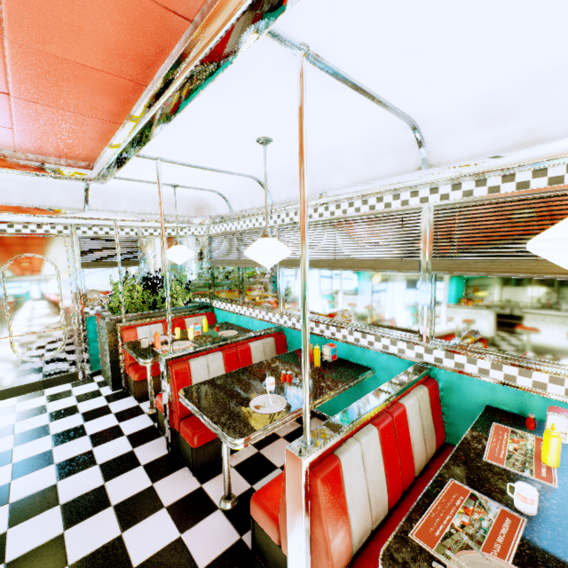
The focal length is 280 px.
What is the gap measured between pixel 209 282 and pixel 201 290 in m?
0.44

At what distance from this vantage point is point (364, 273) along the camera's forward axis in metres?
3.02

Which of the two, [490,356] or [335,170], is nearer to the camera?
[490,356]

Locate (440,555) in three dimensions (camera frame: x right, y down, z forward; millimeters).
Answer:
(600, 1038, 1087)

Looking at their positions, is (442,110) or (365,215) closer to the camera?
(442,110)

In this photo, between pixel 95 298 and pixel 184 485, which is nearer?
pixel 184 485

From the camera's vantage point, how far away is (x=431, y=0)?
3.64ft

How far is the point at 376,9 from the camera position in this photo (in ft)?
3.76

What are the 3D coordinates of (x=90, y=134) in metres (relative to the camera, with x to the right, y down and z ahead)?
(-1.71, -1.32, 2.51)

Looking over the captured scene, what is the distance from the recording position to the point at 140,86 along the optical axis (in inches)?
71.9

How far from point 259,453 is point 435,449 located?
174 centimetres

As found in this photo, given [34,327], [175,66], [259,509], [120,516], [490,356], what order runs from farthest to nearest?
[34,327], [120,516], [490,356], [259,509], [175,66]

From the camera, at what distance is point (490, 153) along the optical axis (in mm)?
2021

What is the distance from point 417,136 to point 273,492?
9.40 ft

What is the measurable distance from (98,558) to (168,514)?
50cm

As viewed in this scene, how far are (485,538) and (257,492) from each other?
1.38 metres

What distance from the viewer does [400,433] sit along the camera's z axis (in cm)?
202

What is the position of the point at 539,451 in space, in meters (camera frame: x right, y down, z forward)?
(1.55, 1.02, 1.72)

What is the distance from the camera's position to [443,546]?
119 cm

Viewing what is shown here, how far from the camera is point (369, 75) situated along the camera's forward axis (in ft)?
5.19

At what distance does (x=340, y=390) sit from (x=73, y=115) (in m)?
3.14

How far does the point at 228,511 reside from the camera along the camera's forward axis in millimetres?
2381

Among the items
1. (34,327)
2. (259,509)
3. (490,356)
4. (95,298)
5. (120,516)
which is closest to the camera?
(259,509)
